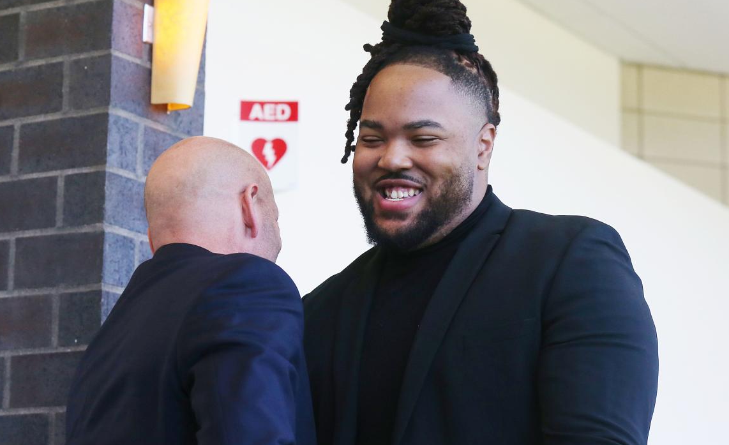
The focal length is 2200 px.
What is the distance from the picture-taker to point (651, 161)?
1648cm

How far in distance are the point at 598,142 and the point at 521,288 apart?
890 centimetres

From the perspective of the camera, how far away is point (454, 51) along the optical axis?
348 centimetres

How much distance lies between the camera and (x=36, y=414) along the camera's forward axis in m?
4.71

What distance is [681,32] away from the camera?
1470 centimetres

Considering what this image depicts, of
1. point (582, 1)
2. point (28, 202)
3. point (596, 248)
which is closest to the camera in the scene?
point (596, 248)

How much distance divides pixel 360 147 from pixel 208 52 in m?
4.70

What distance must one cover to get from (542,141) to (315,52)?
2609 mm

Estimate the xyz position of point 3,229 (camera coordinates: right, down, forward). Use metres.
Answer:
(-0.80, 0.02, 4.90)

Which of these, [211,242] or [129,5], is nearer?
[211,242]

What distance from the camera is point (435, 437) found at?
10.1 ft

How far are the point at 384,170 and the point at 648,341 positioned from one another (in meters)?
0.56

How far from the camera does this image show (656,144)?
1652 centimetres

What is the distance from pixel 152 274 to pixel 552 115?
8.40 metres

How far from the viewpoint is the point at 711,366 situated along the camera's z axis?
498 inches

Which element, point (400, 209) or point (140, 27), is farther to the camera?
point (140, 27)

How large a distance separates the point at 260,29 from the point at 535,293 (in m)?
5.55

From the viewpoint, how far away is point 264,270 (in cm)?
306

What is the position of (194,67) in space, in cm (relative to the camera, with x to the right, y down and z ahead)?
(-38, -35, 493)

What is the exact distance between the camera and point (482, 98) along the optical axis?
3.49 meters

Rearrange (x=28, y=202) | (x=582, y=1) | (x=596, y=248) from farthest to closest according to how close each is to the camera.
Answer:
(x=582, y=1), (x=28, y=202), (x=596, y=248)

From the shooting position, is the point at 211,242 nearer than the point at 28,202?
Yes

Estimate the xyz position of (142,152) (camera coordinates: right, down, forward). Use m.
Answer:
(-0.49, -0.15, 4.85)
